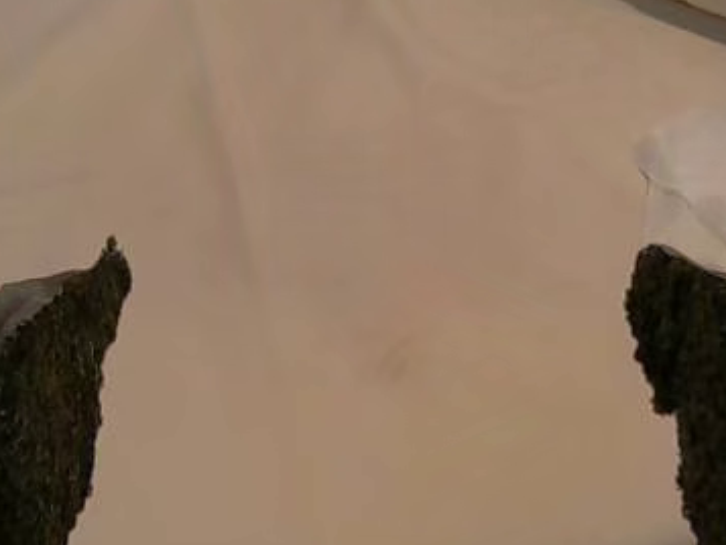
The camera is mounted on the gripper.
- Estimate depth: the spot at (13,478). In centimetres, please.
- Estimated at 7.3 centimetres.
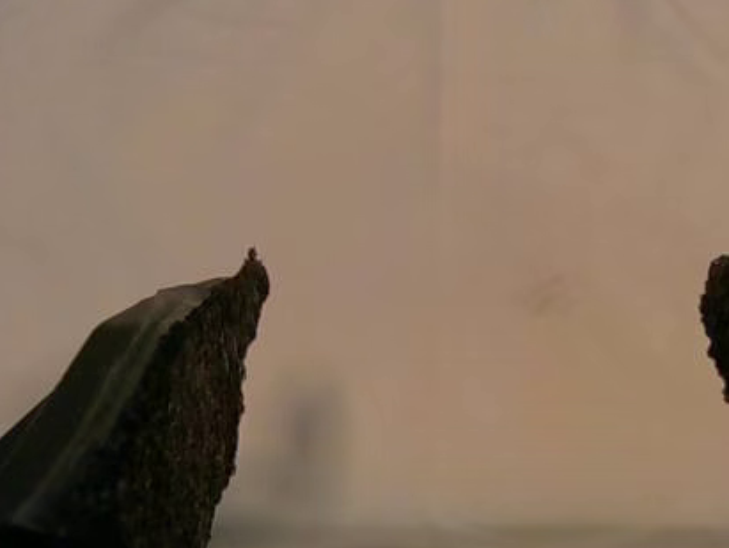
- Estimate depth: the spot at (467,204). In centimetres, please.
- Estimated at 40.4 centimetres.
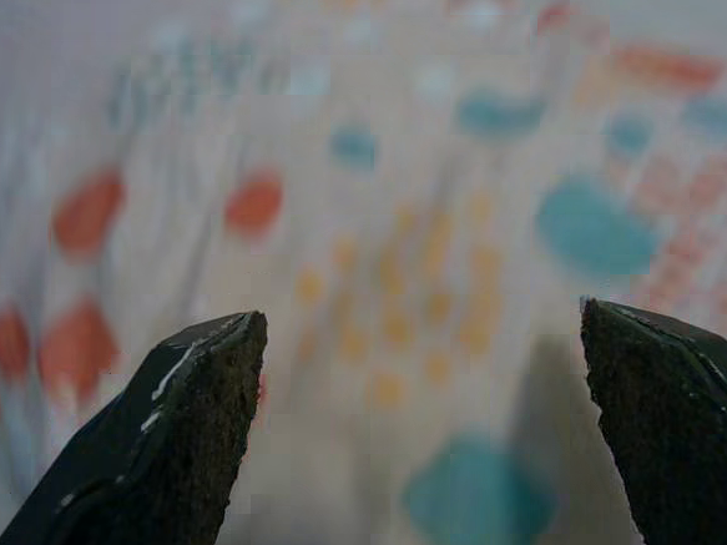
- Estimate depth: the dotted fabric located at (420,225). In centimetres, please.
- Estimated at 14.2 centimetres.
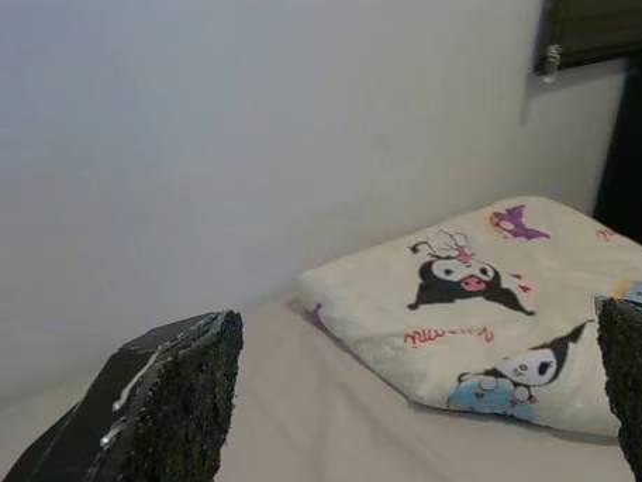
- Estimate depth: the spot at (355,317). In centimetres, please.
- Estimated at 96.2 centimetres.
